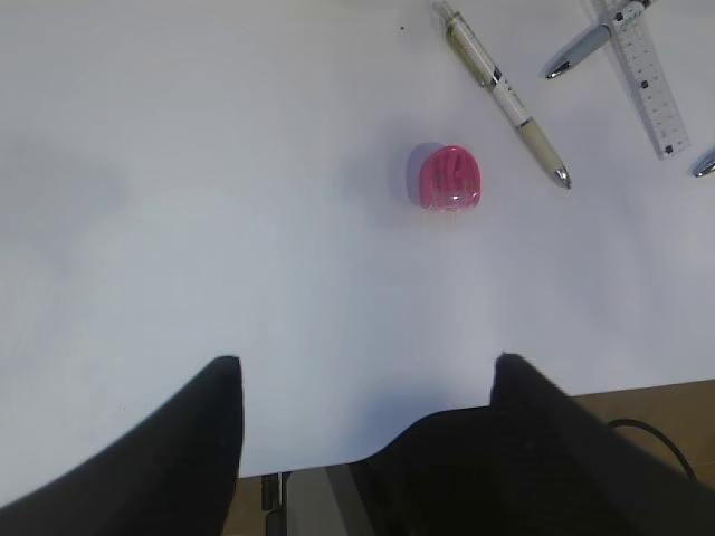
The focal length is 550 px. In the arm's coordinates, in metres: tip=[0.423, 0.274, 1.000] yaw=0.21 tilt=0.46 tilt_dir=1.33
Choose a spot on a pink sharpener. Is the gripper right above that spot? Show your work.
Pink sharpener: pixel (449, 180)
Where the gripper would land: (287, 314)
Error right in the image ≈ 0.099 m
Error up in the image ≈ 0.085 m
Image right, in the arm's axes = (cos(yaw), sin(yaw)) = (cos(0.21), sin(0.21)) = (0.978, 0.208)
Image up, in the arm's axes = (-sin(yaw), cos(yaw)) = (-0.208, 0.978)
Move = error right * image right + error up * image up = 0.099 * (0.978, 0.208) + 0.085 * (-0.208, 0.978) = (0.079, 0.104) m
Goal = tip + move = (0.423, 0.274) + (0.079, 0.104) = (0.502, 0.378) m
Length of the move = sqrt(0.079^2 + 0.104^2) = 0.131 m
Lined up (within 0.02 m)? 0.131 >= 0.02, so no
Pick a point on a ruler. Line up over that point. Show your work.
Ruler: pixel (648, 77)
Where the gripper would land: (287, 314)
Error right in the image ≈ 0.251 m
Error up in the image ≈ 0.165 m
Image right, in the arm's axes = (cos(yaw), sin(yaw)) = (cos(0.21), sin(0.21)) = (0.978, 0.208)
Image up, in the arm's axes = (-sin(yaw), cos(yaw)) = (-0.208, 0.978)
Move = error right * image right + error up * image up = 0.251 * (0.978, 0.208) + 0.165 * (-0.208, 0.978) = (0.211, 0.214) m
Goal = tip + move = (0.423, 0.274) + (0.211, 0.214) = (0.634, 0.488) m
Length of the move = sqrt(0.211^2 + 0.214^2) = 0.301 m
Lined up before moving (within 0.02 m)? 0.301 >= 0.02, so no
